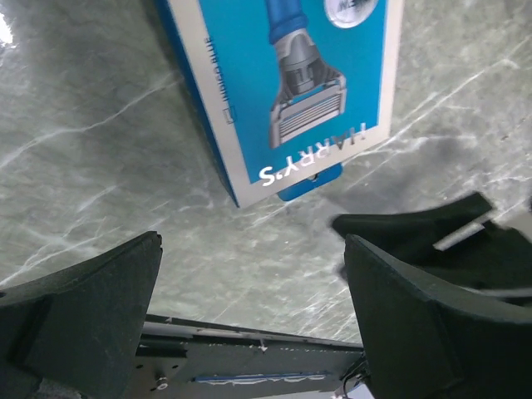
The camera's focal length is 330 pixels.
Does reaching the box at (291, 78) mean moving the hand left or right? right
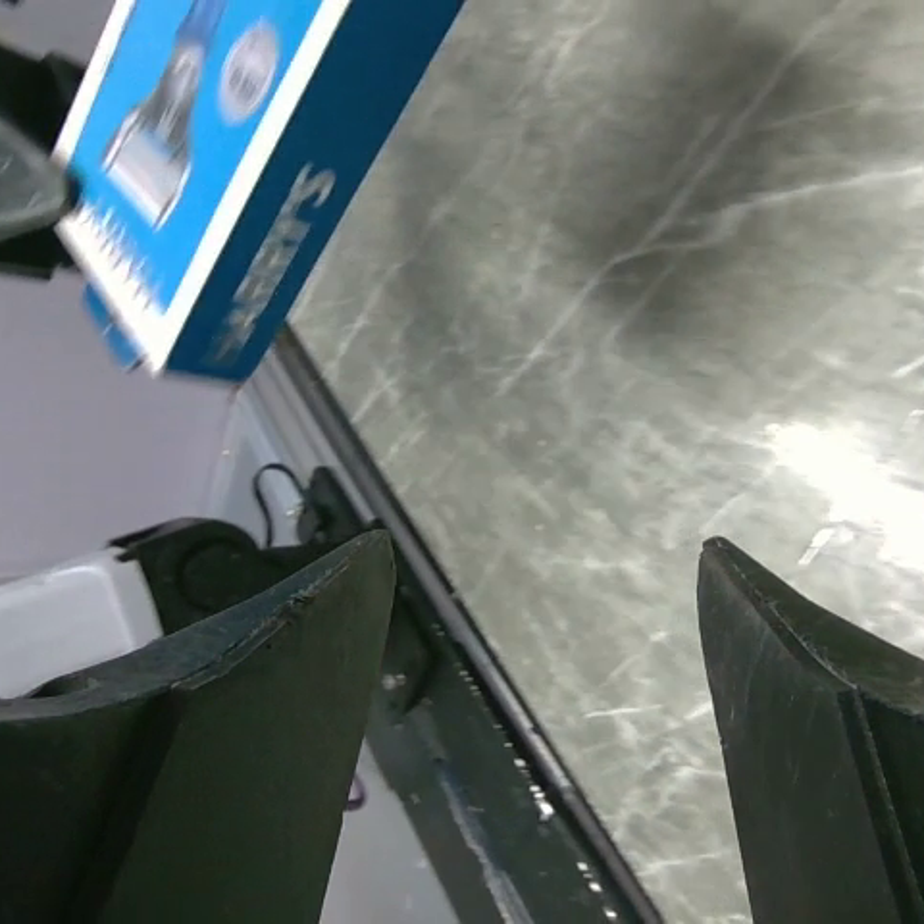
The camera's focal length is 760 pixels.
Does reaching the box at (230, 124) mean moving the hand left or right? left
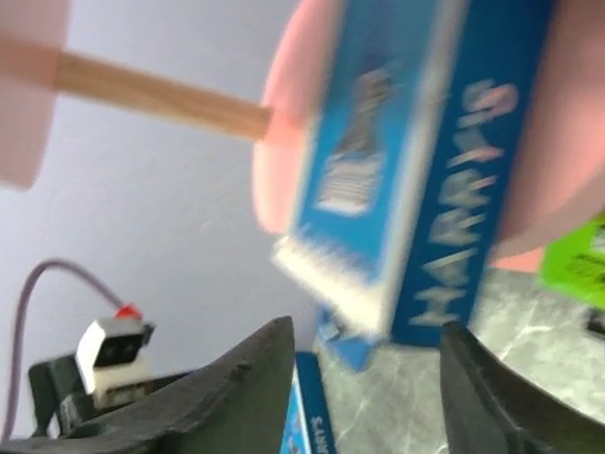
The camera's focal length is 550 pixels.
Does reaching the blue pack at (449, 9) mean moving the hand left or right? right
